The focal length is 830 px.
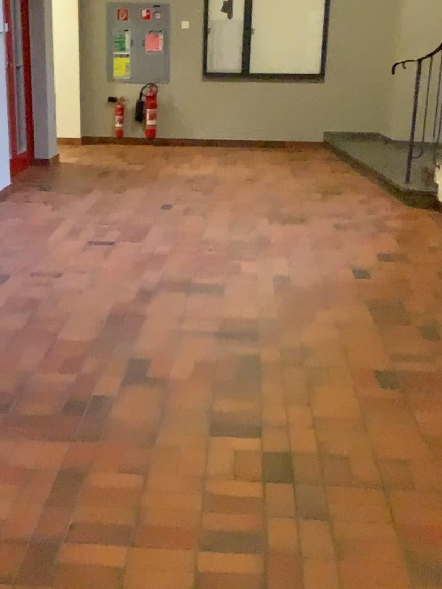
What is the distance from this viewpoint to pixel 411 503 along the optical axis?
2.79m

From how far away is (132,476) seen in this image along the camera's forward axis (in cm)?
290

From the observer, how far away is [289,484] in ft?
9.45

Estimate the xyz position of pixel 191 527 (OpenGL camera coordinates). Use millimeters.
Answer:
(-93, -723, -2624)

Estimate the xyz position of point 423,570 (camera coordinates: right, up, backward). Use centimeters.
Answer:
(58, -79, -245)

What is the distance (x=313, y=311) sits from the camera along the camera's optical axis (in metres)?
4.55

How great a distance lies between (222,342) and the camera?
162 inches

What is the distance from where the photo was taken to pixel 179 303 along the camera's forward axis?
4.62 meters

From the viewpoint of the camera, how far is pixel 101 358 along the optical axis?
387 centimetres

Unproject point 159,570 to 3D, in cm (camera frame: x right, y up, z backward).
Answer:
(-17, -79, -241)

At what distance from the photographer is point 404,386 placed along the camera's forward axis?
144 inches

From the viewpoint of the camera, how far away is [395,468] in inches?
118
